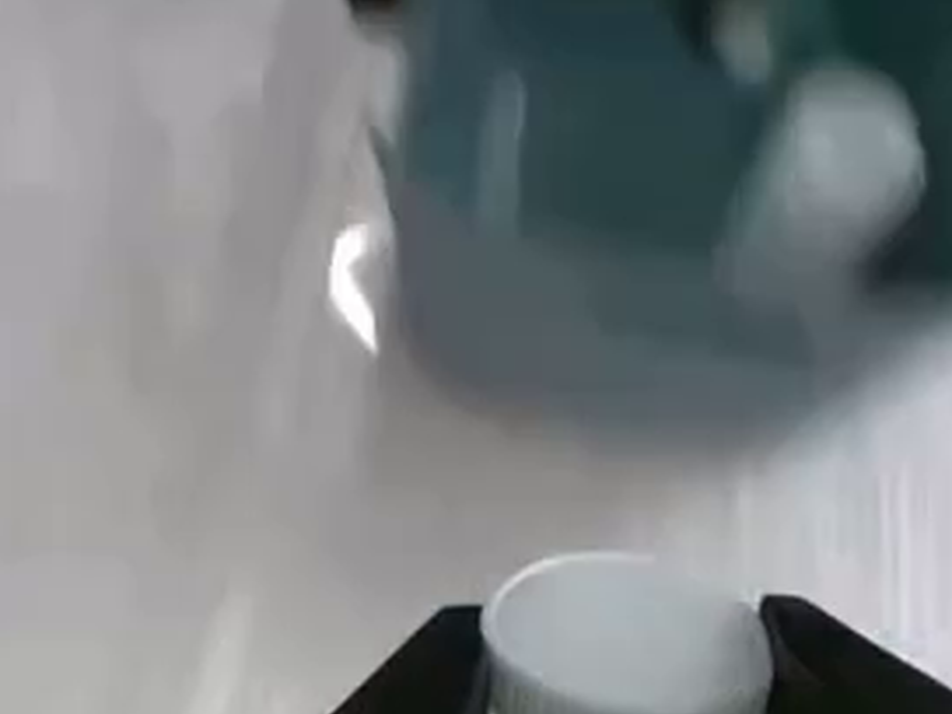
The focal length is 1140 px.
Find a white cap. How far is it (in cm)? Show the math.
Position in the image: (631, 670)
Opposite edges: (491, 670), (771, 670)
Apparent size = 771 - 491 = 280 px
Physical size ≈ 2.3 cm
Depth = focal length · physical size / apparent size = 1140 · 2.3 / 280 = 9.4 cm
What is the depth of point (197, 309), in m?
0.277
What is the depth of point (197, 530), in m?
0.250
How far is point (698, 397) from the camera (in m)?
0.237
